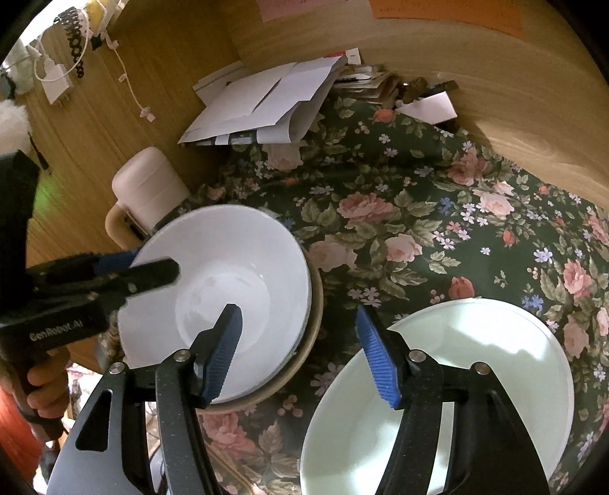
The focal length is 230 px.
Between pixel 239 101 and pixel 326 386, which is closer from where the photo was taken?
pixel 326 386

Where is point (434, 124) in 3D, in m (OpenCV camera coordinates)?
(0.158, -0.149, 0.210)

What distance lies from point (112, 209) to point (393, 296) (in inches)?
12.55

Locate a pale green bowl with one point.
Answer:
(507, 355)

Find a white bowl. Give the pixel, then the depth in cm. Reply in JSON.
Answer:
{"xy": [236, 274], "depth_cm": 18.6}

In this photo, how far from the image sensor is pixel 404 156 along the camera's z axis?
0.230 m

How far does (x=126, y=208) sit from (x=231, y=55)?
327mm

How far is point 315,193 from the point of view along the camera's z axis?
28.1 centimetres

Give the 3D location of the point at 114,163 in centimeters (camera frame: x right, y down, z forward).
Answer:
(-24.8, -12.1, 23.0)

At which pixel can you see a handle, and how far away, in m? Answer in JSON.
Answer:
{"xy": [115, 226], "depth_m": 0.222}

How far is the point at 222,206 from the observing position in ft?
0.573

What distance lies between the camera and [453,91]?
0.209 metres

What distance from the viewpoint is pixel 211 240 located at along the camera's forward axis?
0.184 meters

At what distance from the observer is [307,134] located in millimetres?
240

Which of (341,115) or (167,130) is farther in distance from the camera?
(167,130)

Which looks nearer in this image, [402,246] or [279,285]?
[279,285]

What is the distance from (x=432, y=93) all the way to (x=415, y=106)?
2.8 centimetres

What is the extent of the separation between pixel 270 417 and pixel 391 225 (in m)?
0.205

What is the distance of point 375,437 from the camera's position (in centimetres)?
11.1

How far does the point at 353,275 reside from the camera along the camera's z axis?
0.669ft

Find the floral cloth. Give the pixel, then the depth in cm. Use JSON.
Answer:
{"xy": [419, 229], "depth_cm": 21.1}
